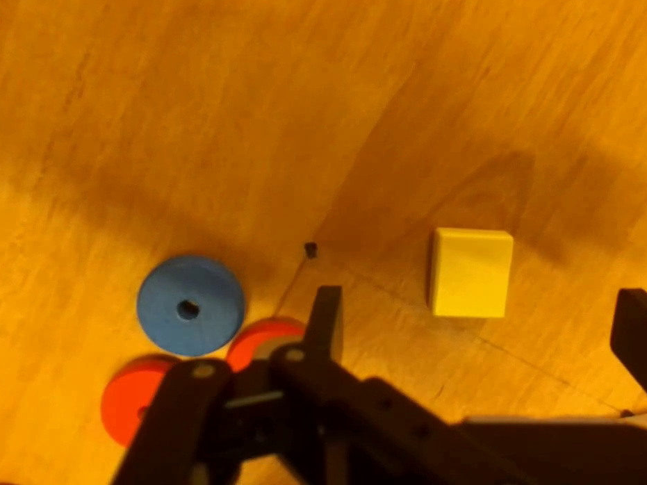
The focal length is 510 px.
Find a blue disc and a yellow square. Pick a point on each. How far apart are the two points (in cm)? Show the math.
Blue disc: pixel (190, 303), depth ≈ 19.2 cm
Yellow square: pixel (470, 251), depth ≈ 19.0 cm
Difference in the image plane ≈ 10.7 cm
Depth difference = 19.2 − 19.0 = 0.2 cm
Total distance = √(difference in the image plane² + depth difference²) = √(10.7² + 0.2²) = 10.7 cm
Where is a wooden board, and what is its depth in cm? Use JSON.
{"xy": [226, 122], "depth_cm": 18.1}
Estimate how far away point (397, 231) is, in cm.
19.6
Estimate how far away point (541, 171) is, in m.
0.19
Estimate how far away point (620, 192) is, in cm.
19.9
